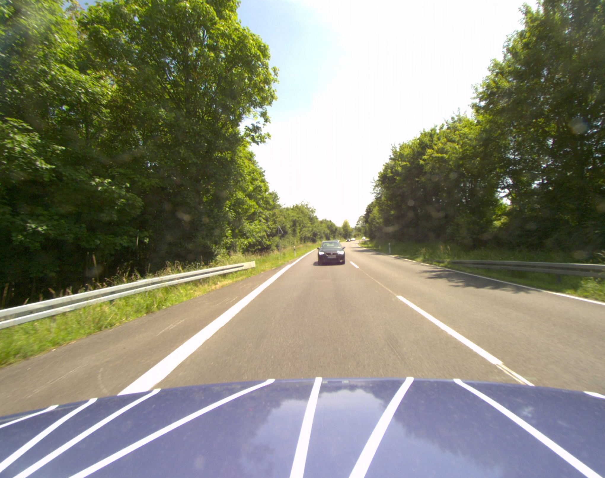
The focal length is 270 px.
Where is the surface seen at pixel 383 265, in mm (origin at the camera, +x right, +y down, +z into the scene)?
(5161, 1702, 16575)

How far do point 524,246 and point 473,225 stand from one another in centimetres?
461

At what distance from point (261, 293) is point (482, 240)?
645 inches

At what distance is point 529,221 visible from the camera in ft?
42.3

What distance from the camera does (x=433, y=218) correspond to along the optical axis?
85.7ft

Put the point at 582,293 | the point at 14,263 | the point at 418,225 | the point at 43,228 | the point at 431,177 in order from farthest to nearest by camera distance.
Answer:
the point at 418,225
the point at 431,177
the point at 14,263
the point at 43,228
the point at 582,293

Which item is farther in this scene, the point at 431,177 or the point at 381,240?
the point at 381,240

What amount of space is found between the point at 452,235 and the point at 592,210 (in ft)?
36.3

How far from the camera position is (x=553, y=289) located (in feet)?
23.8

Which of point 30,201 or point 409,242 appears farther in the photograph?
point 409,242

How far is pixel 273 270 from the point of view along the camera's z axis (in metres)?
16.1

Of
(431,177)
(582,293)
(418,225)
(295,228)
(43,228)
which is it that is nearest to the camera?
(582,293)

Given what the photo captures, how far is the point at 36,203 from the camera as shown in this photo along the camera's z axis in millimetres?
11353

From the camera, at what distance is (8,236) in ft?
28.9

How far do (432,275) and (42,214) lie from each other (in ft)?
49.3

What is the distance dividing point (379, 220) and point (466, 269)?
49.4 metres

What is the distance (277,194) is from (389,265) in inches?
1182

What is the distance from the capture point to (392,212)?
47687 mm

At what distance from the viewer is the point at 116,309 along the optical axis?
6580 mm

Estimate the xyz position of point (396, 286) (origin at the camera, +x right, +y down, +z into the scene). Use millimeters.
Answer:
(3340, 1667, 9204)

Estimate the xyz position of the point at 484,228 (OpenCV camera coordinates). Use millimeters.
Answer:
(12263, -677, 17355)

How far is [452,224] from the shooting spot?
23.6 meters

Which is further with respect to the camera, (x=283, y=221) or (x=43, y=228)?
(x=283, y=221)
